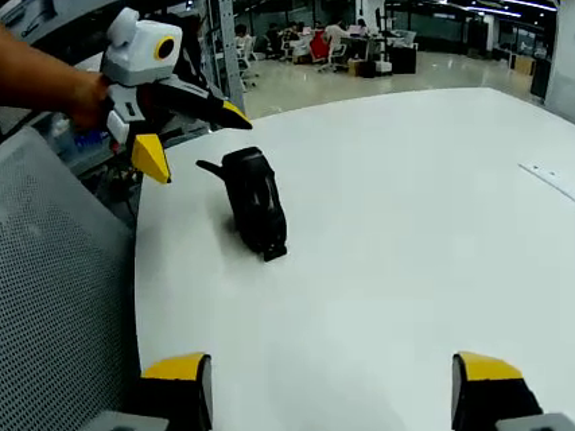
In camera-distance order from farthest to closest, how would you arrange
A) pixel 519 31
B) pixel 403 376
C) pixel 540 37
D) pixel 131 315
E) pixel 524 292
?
pixel 519 31, pixel 540 37, pixel 131 315, pixel 524 292, pixel 403 376

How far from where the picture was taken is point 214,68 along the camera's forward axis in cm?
139.9

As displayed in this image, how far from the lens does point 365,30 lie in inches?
171.95

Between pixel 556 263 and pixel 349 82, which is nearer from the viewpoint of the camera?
pixel 556 263

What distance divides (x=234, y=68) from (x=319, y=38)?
4.79 m

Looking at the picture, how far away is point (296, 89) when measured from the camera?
394.9 cm

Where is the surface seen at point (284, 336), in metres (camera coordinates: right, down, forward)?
(-0.004, 0.093, 0.207)

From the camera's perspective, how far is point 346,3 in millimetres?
5050

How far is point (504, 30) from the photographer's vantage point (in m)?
3.99

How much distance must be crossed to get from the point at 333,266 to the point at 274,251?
59 mm

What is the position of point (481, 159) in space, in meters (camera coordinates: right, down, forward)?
(0.316, -0.097, 0.385)

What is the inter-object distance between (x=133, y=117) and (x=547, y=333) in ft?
1.34

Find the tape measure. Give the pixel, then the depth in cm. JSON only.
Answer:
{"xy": [255, 202], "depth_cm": 26.3}

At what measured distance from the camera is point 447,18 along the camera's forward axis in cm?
449.0

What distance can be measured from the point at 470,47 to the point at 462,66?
2.872ft

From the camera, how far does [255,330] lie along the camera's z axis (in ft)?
0.70

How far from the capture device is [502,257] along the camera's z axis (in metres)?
0.23

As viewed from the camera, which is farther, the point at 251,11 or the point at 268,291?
the point at 251,11
